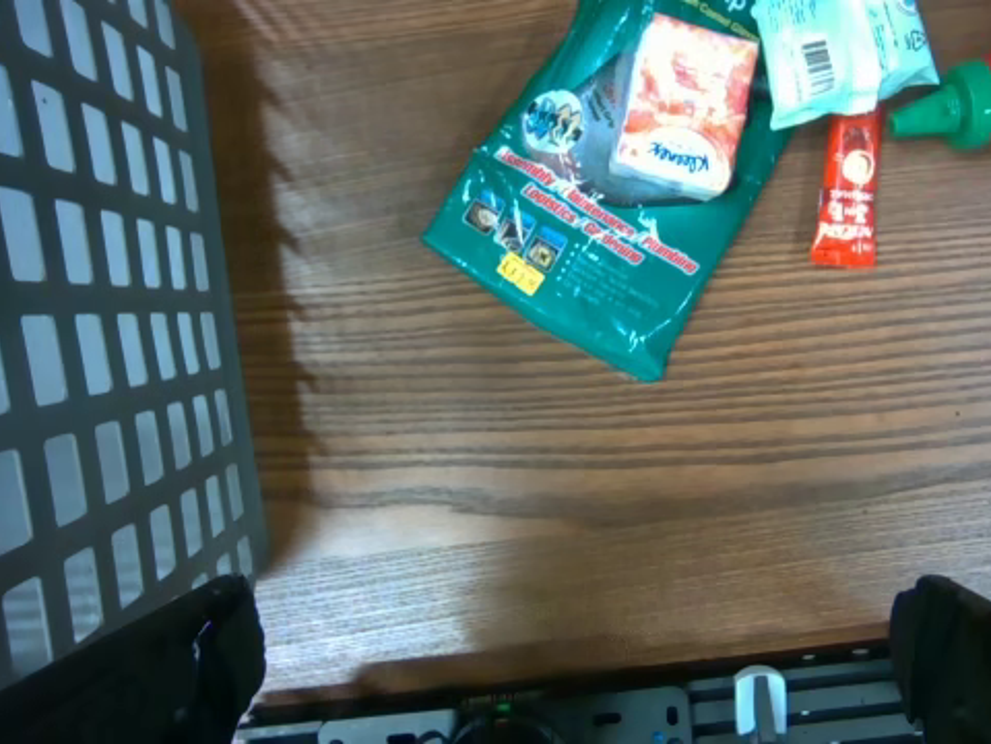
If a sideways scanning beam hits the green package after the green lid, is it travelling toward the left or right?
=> left
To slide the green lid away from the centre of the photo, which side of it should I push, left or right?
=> left
